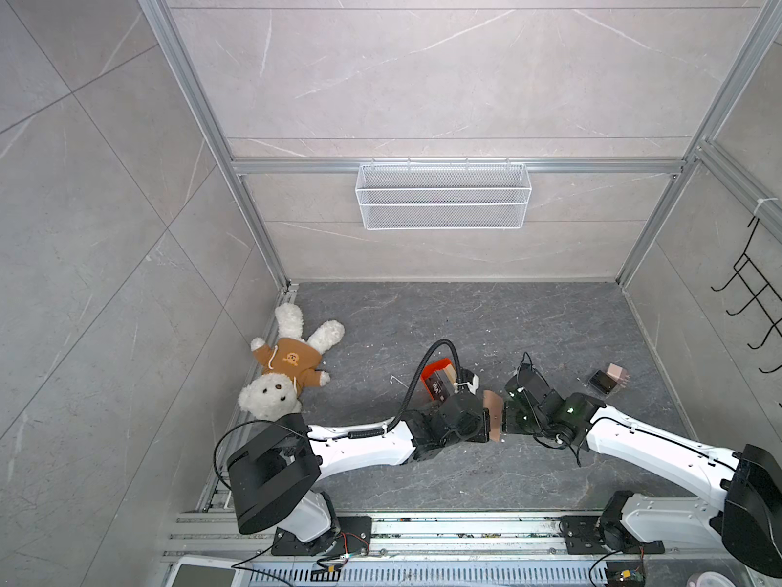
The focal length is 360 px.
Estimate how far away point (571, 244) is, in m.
1.159
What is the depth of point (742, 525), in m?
0.412
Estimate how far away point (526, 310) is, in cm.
115.3
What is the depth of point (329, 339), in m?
1.005
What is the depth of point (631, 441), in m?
0.511
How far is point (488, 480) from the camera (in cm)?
82.6
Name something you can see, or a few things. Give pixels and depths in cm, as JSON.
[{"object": "white wire mesh basket", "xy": [487, 207], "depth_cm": 100.4}, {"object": "small black pink box", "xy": [605, 382], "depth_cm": 96.0}]
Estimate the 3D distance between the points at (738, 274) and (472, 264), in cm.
69.9
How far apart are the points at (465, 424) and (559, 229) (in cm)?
73.6
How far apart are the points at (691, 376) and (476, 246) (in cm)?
70.8
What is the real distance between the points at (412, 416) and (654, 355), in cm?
86.0
